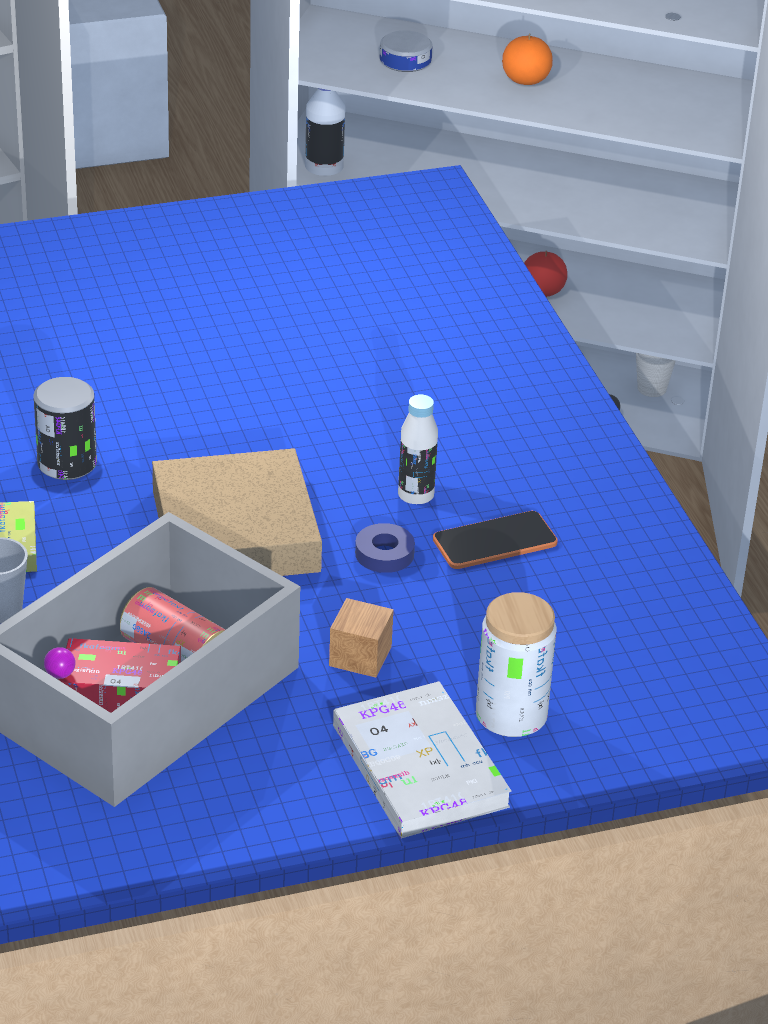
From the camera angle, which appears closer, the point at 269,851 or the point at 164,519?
the point at 269,851

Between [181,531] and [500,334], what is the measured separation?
71.9cm

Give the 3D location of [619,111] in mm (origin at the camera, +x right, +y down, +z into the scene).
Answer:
(375, -637, 4046)

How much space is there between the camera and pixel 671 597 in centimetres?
302.2

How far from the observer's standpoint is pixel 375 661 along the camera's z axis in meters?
2.88

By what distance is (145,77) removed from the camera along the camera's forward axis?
489.9cm

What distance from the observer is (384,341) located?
3423mm

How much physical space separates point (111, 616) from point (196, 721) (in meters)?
0.20

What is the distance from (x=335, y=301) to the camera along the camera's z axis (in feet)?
11.47

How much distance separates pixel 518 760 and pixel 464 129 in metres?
1.82

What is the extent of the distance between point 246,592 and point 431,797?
34.1 centimetres

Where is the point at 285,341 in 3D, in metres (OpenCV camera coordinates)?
(-0.132, -0.229, 3.414)

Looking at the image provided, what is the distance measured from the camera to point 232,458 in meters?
3.12

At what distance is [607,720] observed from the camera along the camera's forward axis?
2848mm

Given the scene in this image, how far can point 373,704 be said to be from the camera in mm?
2818

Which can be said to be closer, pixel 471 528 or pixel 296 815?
pixel 296 815

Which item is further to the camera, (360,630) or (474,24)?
(474,24)
